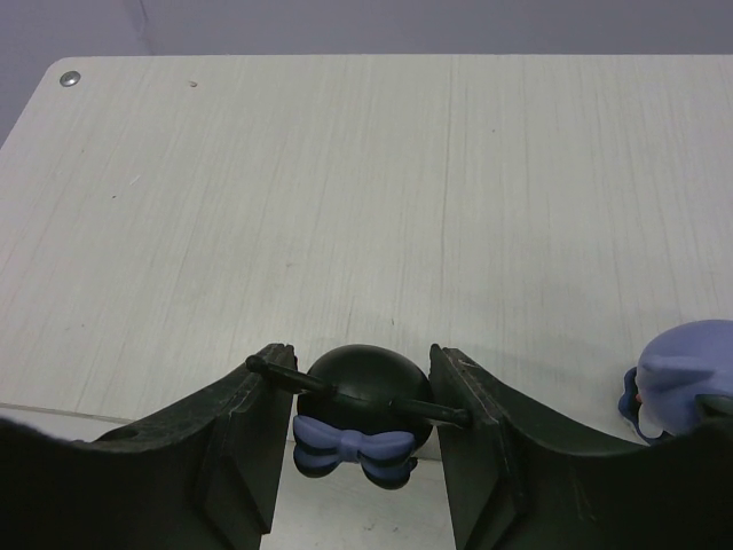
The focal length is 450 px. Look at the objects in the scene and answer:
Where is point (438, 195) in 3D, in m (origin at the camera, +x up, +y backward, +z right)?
(0.034, -0.196, 0.032)

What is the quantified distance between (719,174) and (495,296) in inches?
4.38

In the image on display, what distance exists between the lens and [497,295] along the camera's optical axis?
0.570 ft

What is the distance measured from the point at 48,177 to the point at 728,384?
283 mm

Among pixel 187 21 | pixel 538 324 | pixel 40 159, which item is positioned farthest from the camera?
pixel 187 21

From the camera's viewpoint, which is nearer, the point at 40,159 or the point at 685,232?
the point at 685,232

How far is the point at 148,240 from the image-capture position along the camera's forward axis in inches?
7.96

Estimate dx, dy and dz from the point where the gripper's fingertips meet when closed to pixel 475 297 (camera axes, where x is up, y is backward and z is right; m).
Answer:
(0.010, -0.025, 0.046)

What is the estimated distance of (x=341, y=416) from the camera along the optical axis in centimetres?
11.3

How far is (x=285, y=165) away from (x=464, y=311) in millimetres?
107

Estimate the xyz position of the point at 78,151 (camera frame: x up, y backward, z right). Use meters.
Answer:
(0.063, -0.231, -0.148)

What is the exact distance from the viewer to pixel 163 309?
0.610 feet

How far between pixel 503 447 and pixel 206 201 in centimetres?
17.9

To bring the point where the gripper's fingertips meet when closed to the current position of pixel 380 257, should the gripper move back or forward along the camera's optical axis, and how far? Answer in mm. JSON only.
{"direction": "forward", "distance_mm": 37}

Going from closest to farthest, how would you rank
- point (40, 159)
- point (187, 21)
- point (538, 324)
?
point (538, 324), point (40, 159), point (187, 21)

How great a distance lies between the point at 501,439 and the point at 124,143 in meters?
0.235

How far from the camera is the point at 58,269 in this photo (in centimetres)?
20.0

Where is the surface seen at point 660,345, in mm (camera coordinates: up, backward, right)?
(-19, -120, 80)

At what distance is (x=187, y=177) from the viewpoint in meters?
0.215

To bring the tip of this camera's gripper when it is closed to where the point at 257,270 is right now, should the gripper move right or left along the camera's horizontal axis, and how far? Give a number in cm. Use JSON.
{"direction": "left", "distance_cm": 4.2}

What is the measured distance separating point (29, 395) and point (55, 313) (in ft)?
0.113

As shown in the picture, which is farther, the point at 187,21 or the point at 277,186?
the point at 187,21

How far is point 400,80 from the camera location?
0.228 meters

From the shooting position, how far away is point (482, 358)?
0.538 ft

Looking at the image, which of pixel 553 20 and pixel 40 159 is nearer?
pixel 40 159

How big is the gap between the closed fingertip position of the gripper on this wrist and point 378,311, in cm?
2.8

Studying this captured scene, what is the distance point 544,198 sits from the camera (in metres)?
0.190
